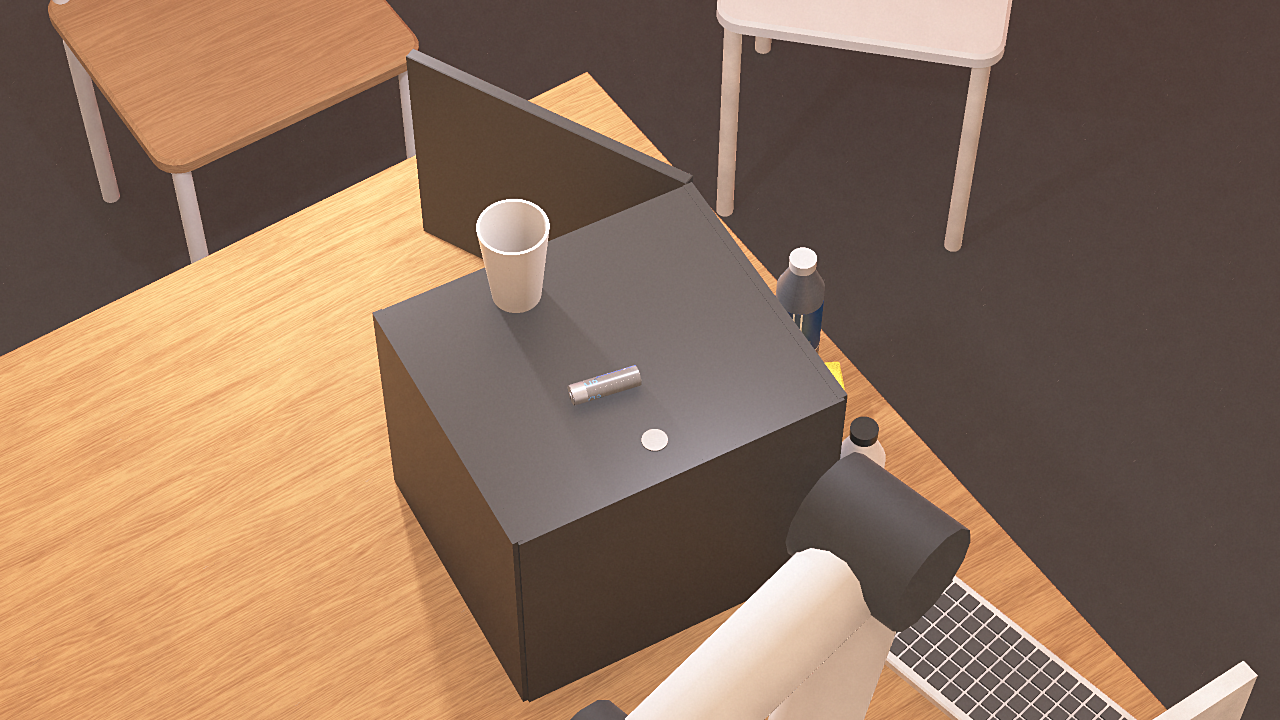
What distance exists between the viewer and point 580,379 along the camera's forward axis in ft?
8.090

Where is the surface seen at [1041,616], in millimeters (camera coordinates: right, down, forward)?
(426, 272, 2652)

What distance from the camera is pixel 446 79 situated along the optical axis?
8.927ft

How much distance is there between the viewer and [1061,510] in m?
3.792

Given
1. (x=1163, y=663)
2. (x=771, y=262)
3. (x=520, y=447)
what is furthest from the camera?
(x=771, y=262)

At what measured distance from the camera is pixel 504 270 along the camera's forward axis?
2.451 meters

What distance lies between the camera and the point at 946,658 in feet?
8.541

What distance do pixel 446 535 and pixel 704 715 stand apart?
639 mm

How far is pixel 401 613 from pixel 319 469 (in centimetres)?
21.1

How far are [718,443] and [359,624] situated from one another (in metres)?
0.478

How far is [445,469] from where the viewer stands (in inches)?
97.99

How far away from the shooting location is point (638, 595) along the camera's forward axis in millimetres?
2535

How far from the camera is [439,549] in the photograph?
8.773 feet

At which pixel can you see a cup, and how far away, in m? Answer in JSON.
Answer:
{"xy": [514, 252], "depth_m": 2.518}

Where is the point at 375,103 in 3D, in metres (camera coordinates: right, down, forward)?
(-0.454, -0.440, 4.293)

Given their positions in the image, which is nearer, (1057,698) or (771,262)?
(1057,698)

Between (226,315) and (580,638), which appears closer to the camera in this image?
(580,638)

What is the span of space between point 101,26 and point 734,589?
1630mm
